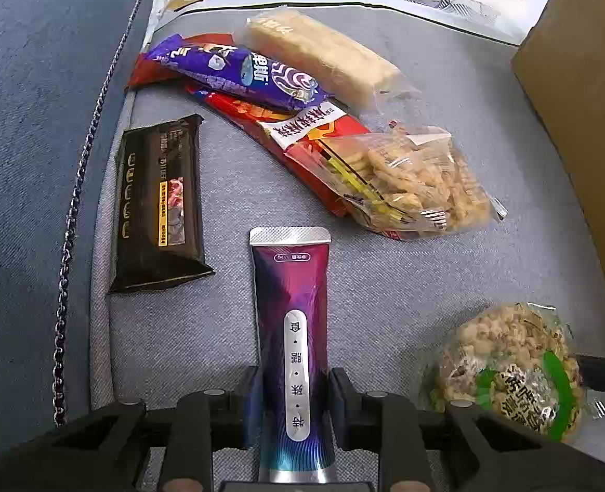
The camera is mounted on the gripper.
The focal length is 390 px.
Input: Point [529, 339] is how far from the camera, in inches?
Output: about 6.1 inches
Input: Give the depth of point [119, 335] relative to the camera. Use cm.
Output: about 17.6 centimeters
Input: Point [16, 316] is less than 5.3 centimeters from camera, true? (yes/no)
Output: no
